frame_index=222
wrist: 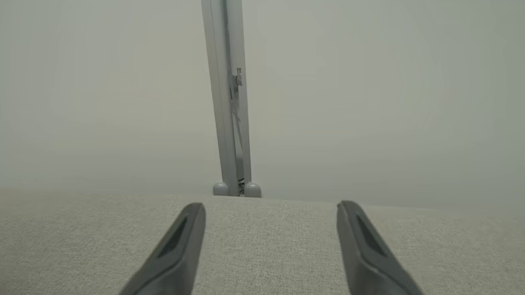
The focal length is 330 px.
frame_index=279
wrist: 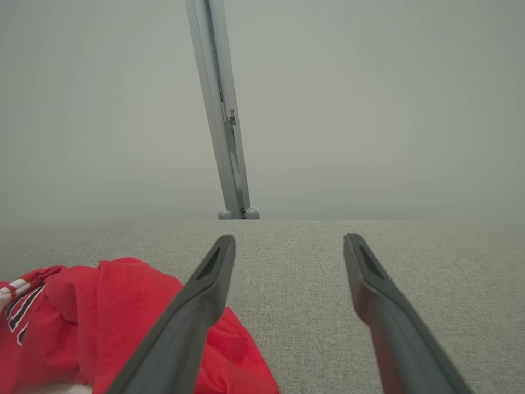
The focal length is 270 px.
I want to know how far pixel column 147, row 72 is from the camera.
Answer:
0.658 metres.
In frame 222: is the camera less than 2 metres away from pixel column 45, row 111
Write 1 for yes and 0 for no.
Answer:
1
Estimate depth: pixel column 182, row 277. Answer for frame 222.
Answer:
0.078 metres.
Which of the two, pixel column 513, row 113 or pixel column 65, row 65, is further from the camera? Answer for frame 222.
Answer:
Pixel column 65, row 65.
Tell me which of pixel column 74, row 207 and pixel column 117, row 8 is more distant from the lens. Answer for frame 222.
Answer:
Pixel column 117, row 8.
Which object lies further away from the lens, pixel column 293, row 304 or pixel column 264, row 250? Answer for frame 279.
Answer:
Pixel column 264, row 250.
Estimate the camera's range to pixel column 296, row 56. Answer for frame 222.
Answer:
0.653 metres.
